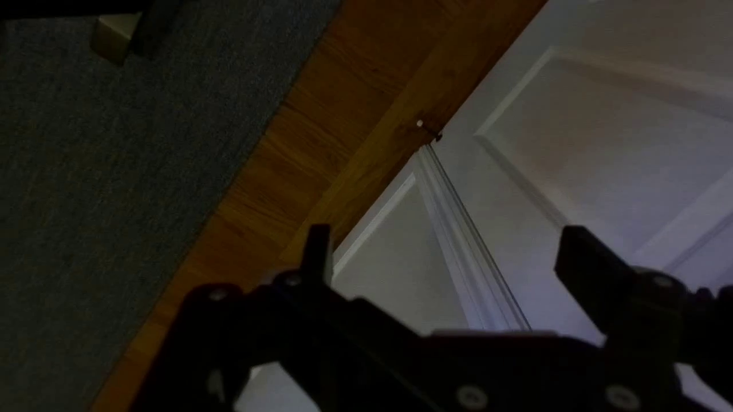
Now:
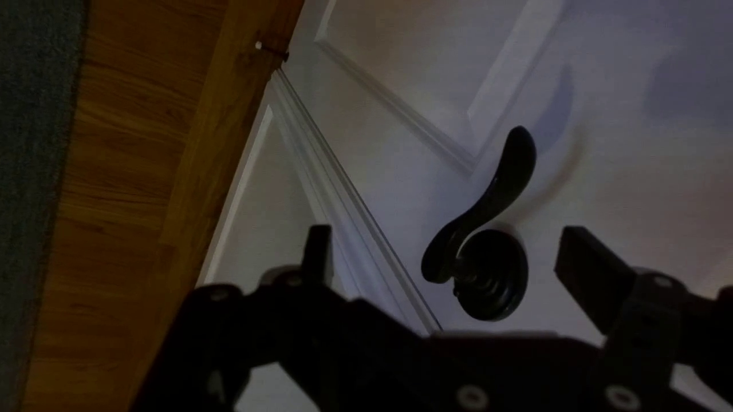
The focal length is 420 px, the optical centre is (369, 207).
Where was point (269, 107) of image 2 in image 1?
[413, 175]
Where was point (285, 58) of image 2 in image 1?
[437, 138]
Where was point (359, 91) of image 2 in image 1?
[519, 194]
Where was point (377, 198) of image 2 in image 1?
[524, 290]
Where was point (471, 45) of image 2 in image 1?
[648, 197]
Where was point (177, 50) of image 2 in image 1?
[353, 111]
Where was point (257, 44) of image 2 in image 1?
[419, 122]
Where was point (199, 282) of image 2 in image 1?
hidden
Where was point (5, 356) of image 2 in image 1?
[129, 312]
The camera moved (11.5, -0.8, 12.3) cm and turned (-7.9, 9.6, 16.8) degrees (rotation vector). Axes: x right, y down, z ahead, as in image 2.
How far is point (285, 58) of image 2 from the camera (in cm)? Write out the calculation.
Same point in image 1: (437, 138)
Lens distortion: small
Corrected for the turn = (437, 138) rotated by (7.9, -9.6, -16.8) degrees = (336, 71)
Disparity in x = 336 - 285 = 51 px
Pixels from centre = 336 - 369 = -33 px
Depth = (focal length · move right - pixels from centre · move ahead) / disparity = (420 · 11.5 - (-33) · 12.3) / 51 = (4830 - (-405.9)) / 51 = 5235.9 / 51 = 102.7 cm
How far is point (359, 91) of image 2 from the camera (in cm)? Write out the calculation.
Same point in image 1: (519, 194)
Lens distortion: small
Corrected for the turn = (519, 194) rotated by (7.9, -9.6, -16.8) degrees = (428, 106)
Disparity in x = 428 - 359 = 69 px
Pixels from centre = 428 - 369 = 59 px
Depth = (focal length · move right - pixels from centre · move ahead) / disparity = (420 · 11.5 - 59 · 12.3) / 69 = (4830 - 725.7) / 69 = 4104.3 / 69 = 59.5 cm
